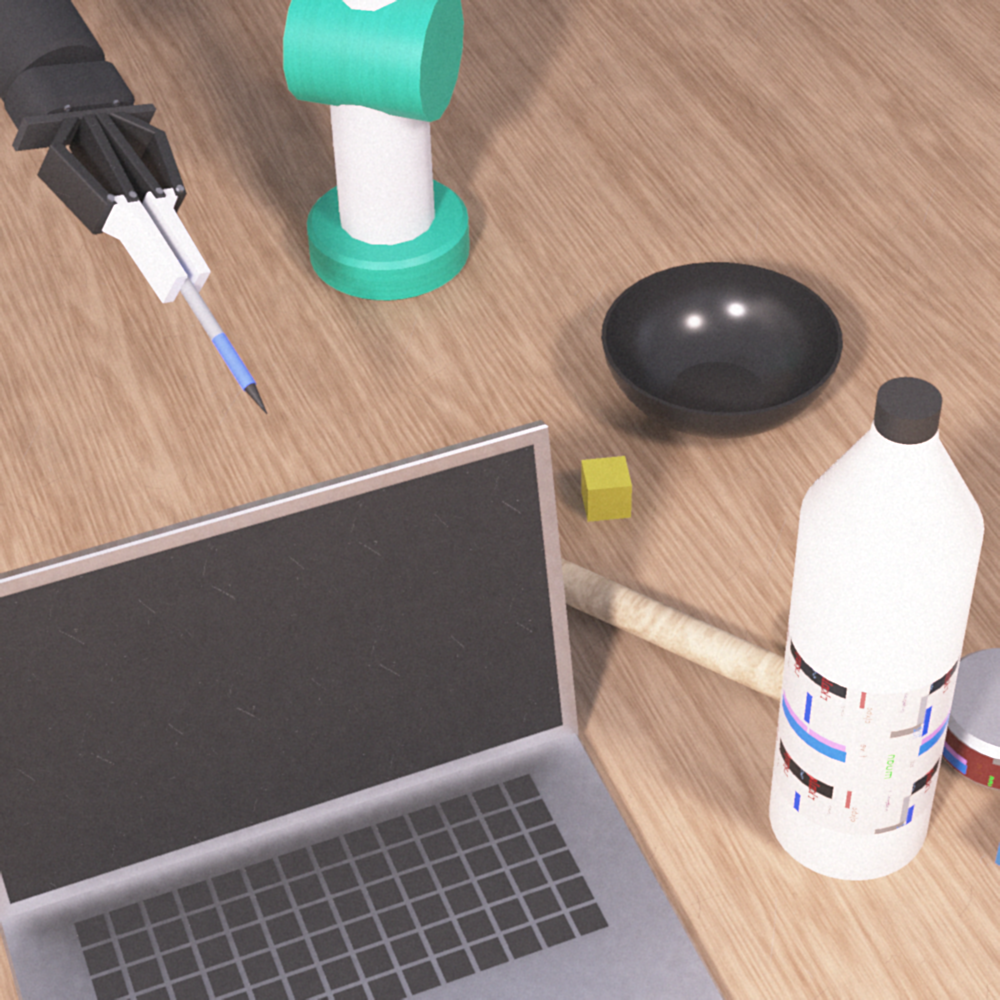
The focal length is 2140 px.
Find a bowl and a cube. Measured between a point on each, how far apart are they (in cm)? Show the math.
Bowl: pixel (721, 348), depth ≈ 148.4 cm
Cube: pixel (606, 488), depth ≈ 135.3 cm
Difference in the image plane ≈ 13.1 cm
Depth difference = 148.4 - 135.3 = 13.1 cm
Distance = √(difference in the image plane² + depth difference²) = √(13.1² + 13.1²) = 18.5 cm
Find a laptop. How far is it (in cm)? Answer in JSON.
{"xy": [321, 757], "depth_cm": 117.1}
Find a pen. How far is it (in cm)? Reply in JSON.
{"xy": [221, 341], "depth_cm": 121.8}
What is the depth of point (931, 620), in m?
1.027
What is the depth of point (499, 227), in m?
1.600
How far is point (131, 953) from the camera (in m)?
1.127
